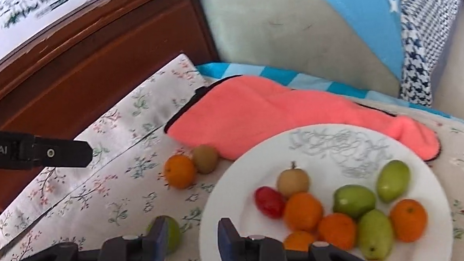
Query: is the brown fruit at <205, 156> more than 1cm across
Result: yep
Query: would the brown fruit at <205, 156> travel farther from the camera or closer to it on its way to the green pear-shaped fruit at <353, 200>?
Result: closer
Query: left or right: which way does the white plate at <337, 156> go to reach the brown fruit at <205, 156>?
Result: left
